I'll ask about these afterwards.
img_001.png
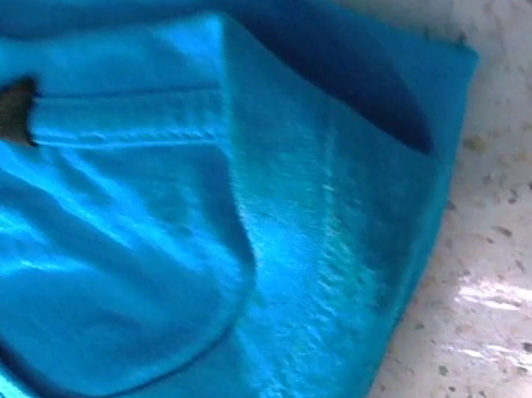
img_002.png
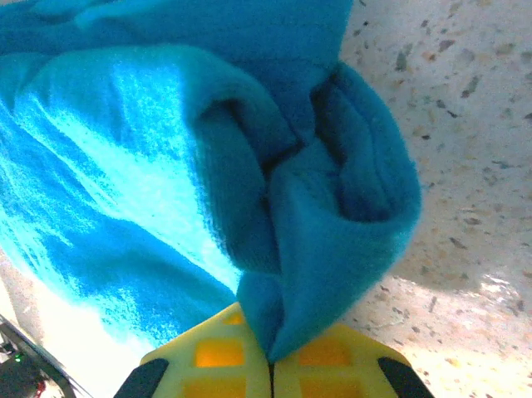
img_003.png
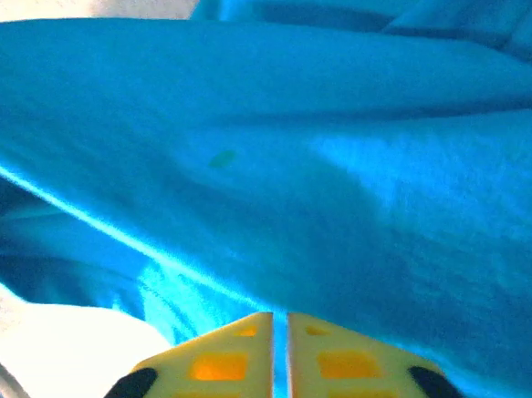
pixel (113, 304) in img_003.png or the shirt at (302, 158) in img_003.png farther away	Pixel (113, 304) in img_003.png
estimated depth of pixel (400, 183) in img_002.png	0.078 meters
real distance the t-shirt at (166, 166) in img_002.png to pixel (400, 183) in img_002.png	0.059 meters
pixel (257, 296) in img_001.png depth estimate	0.121 meters
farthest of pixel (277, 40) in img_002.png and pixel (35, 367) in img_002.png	Pixel (35, 367) in img_002.png
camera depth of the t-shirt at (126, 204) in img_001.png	0.133 meters
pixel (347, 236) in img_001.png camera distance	0.098 meters
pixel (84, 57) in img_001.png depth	0.125 meters
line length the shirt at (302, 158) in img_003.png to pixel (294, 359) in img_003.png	0.065 meters
